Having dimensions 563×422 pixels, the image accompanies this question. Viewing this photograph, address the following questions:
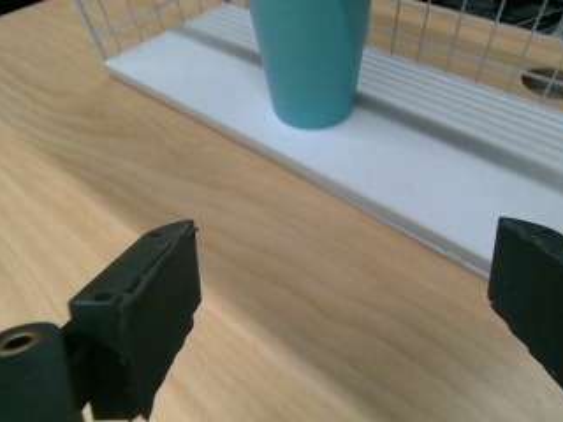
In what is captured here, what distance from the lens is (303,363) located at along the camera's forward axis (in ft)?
0.605

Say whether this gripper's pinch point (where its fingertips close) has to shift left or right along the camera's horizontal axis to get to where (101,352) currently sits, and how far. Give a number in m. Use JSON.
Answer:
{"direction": "left", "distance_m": 0.047}

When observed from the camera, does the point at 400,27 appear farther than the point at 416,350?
Yes

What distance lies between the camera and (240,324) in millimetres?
200

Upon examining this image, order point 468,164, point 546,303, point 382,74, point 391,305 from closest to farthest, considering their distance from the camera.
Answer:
point 546,303 < point 391,305 < point 468,164 < point 382,74

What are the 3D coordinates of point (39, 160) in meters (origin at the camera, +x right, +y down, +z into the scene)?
(-0.178, -0.037, 0.297)

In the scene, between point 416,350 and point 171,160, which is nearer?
point 416,350

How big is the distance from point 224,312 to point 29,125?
0.244 m

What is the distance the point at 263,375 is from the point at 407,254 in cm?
10.3

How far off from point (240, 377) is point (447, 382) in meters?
0.097

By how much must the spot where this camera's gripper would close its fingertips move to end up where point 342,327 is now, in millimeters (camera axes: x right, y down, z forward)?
(13, 53, 82)

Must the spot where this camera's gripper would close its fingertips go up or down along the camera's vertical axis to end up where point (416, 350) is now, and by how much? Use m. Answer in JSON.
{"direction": "down", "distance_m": 0.062}

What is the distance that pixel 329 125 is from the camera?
0.929ft

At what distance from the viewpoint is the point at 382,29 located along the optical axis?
38.5cm

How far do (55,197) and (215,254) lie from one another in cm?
12.6

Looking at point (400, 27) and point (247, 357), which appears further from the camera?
point (400, 27)

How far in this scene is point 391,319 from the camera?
7.62 inches

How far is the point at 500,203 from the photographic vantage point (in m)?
0.229

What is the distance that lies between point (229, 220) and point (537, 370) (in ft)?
0.603

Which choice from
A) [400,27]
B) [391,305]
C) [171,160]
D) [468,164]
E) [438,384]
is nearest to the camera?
[438,384]

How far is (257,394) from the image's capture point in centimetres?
17.8

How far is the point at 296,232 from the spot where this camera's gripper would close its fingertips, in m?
0.123

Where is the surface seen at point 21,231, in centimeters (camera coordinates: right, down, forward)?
(-16.3, 1.3, 25.4)

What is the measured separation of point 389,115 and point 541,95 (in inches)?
5.12

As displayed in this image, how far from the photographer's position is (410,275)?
0.683 ft

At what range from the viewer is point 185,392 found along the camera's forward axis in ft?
0.596

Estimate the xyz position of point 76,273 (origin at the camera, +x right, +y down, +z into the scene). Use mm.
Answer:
(-118, 36, 230)
